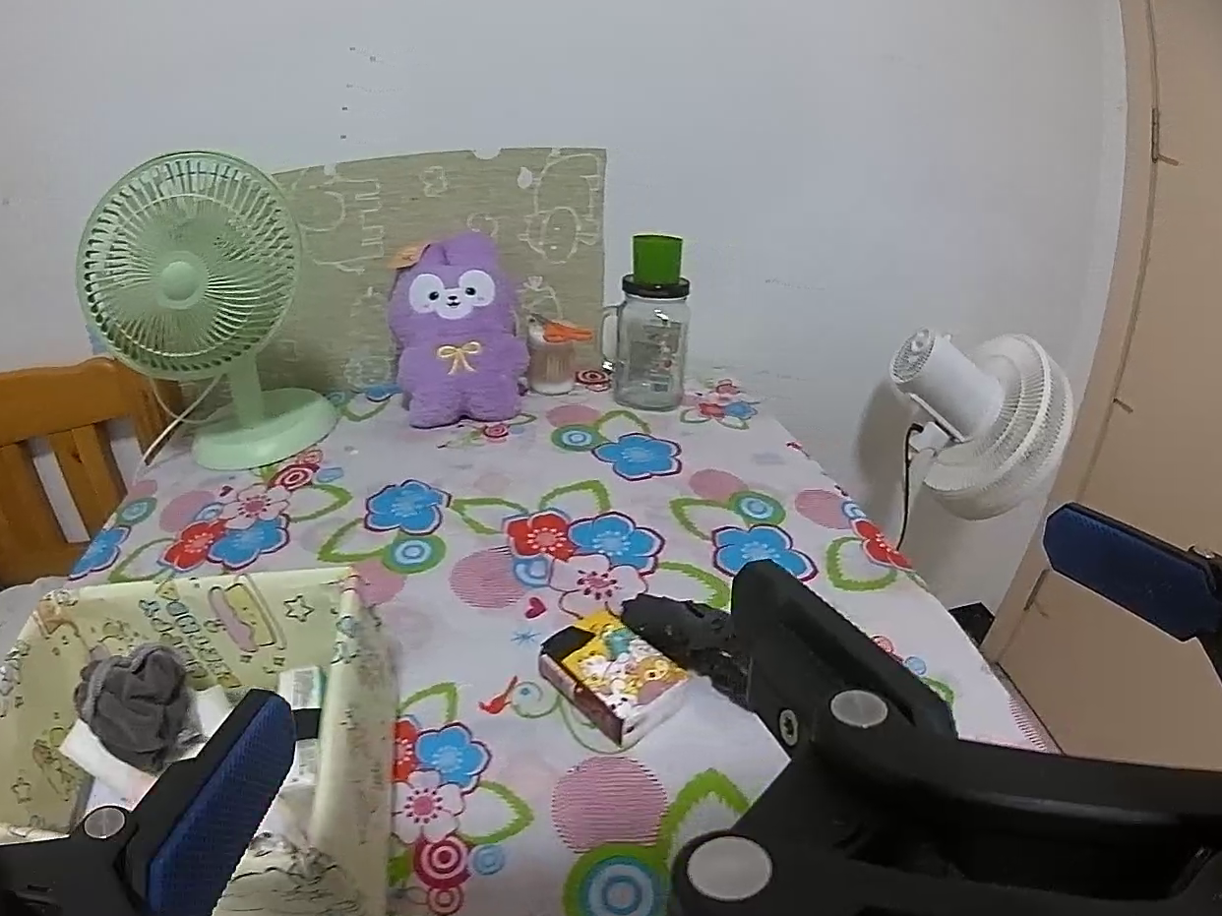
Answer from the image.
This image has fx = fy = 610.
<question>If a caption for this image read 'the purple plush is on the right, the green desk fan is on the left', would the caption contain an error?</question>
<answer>no</answer>
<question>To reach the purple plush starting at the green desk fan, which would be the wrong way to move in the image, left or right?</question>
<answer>left</answer>
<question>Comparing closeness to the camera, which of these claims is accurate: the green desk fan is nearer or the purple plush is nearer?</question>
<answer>the green desk fan is nearer</answer>
